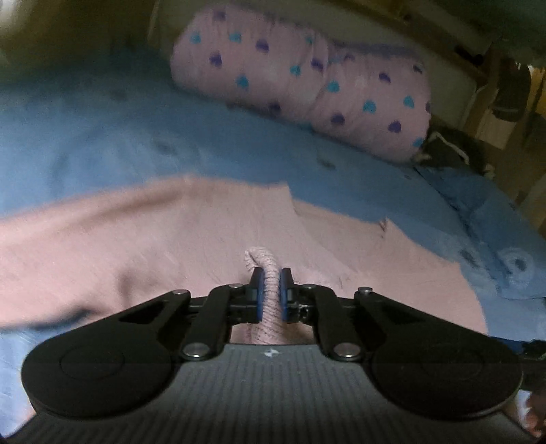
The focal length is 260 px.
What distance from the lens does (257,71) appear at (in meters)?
0.638

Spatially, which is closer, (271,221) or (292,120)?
(271,221)

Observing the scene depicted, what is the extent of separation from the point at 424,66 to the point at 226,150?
80.0cm

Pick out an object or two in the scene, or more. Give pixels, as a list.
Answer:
- ribbed sleeve cuff (268, 273)

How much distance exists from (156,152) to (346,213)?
30.0 cm

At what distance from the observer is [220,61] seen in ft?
2.072

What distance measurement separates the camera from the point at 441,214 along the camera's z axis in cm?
54.9

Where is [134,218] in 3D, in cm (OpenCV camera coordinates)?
(-13.2, 0.5, 21.7)

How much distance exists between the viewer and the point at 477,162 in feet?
2.986

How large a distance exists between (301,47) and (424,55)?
0.830 m

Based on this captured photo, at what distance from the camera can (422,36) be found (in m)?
0.841

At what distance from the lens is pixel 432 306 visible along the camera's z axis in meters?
0.235

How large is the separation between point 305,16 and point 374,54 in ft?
1.776

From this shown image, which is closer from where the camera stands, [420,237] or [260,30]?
[420,237]

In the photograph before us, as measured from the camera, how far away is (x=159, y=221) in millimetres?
226

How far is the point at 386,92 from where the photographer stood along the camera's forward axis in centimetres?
63.4

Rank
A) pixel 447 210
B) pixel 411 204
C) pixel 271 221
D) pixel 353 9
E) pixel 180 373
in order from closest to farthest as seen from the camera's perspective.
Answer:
1. pixel 180 373
2. pixel 271 221
3. pixel 411 204
4. pixel 447 210
5. pixel 353 9

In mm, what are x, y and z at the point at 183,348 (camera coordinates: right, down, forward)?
(-25, 37, 59)
